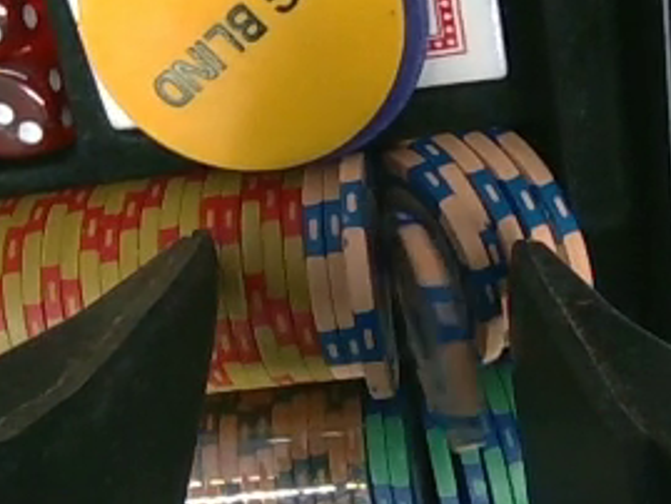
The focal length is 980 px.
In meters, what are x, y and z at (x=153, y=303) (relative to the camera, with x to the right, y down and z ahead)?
(-0.021, 0.006, 0.116)

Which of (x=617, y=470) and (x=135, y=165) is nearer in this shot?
(x=617, y=470)

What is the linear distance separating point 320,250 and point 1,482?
0.085 meters

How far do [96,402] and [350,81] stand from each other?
0.068 meters

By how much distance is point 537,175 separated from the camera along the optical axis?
14.9 centimetres

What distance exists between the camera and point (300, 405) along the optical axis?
18.4cm

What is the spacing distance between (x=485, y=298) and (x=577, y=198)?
0.021 metres

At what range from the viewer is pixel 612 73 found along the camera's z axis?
0.133 m

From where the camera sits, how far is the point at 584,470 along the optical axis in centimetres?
8.4

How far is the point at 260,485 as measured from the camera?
183mm

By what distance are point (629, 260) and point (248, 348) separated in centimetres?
6.2

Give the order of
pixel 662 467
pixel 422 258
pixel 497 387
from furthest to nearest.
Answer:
1. pixel 497 387
2. pixel 422 258
3. pixel 662 467

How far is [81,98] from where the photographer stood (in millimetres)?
163

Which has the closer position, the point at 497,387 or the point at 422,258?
the point at 422,258

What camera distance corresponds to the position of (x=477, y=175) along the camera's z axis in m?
0.152

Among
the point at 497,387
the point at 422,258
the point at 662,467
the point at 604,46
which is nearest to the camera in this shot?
the point at 662,467

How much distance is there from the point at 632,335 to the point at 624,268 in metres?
0.053

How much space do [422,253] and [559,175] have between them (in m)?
0.024

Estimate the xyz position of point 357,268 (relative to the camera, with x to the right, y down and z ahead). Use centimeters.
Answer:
(0.4, 0.2, 15.1)

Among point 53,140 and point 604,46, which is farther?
point 53,140

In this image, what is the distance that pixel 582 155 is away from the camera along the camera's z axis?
5.56 inches

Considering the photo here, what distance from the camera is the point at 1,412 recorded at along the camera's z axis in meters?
0.086

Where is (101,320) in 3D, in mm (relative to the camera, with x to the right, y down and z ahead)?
(-26, 7, 111)
